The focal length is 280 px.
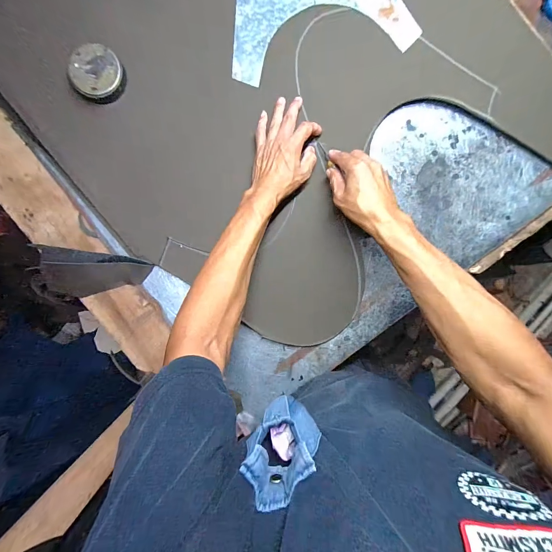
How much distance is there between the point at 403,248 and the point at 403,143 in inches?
9.00

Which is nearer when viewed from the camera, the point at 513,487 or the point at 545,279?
the point at 513,487

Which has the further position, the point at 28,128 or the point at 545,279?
the point at 545,279

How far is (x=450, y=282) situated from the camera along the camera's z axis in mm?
323

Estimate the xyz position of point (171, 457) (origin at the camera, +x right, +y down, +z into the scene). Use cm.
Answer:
(-7.9, 13.6, 21.4)

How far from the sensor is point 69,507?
0.893ft

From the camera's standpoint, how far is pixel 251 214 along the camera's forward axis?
38.2 centimetres

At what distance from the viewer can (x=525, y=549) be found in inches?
7.02

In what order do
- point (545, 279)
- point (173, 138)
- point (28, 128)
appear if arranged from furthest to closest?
1. point (545, 279)
2. point (173, 138)
3. point (28, 128)

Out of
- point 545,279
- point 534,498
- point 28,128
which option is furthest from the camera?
point 545,279

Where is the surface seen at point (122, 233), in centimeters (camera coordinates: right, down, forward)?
(-25.0, -6.8, 46.1)

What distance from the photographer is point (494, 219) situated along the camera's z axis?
46.9 centimetres

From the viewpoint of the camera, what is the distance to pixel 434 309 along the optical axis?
33.0cm

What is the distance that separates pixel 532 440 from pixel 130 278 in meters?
0.53

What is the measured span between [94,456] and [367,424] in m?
0.31

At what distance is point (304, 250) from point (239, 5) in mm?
406

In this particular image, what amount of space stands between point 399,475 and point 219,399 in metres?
0.17

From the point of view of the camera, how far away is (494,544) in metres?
0.18

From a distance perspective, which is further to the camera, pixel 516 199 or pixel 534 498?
pixel 516 199

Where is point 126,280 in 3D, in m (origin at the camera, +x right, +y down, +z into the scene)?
(-0.246, 0.007, 0.469)

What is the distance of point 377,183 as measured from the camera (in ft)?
1.22

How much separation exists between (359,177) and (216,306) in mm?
246

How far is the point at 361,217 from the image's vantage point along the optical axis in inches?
14.84
